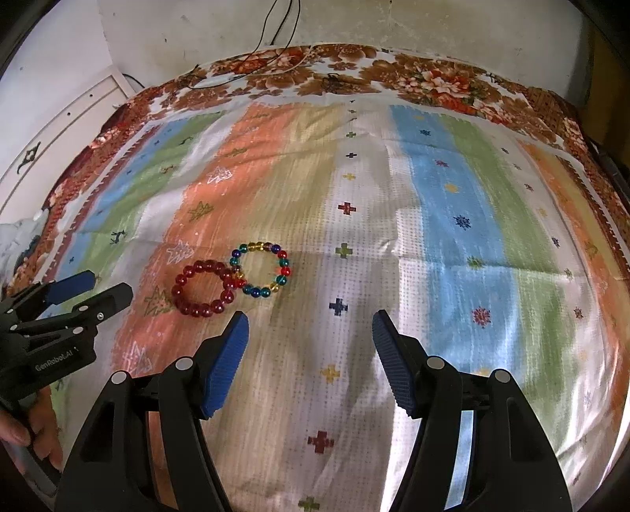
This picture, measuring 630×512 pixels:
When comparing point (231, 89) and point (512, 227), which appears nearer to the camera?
point (512, 227)

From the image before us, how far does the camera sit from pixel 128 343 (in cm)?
19.4

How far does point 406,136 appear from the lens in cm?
36.1

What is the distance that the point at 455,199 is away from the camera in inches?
10.60

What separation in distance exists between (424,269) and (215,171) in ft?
1.058

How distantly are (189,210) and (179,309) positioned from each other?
5.84 inches

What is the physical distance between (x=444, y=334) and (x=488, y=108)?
2.218ft

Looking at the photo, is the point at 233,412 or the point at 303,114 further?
the point at 303,114

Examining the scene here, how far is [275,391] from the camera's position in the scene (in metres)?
0.172

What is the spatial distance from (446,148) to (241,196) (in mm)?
345

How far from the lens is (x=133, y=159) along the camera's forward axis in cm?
42.9

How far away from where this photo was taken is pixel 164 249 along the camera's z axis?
0.867 feet

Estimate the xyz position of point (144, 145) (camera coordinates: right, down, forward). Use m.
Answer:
(-0.441, -0.293, 0.464)

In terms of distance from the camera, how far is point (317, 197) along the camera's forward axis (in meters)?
0.284

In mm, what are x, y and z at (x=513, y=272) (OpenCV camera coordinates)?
(228, 17, 207)

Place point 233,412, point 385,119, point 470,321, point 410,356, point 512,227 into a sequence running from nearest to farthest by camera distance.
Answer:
point 410,356 → point 233,412 → point 470,321 → point 512,227 → point 385,119

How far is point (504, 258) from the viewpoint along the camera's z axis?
218mm
